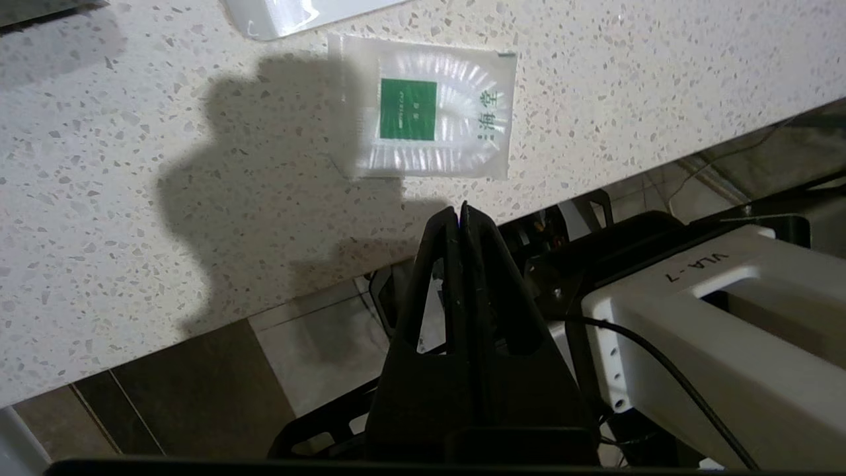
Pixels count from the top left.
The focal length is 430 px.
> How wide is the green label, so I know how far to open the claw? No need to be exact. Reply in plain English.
The true width of the green label is 3 centimeters.
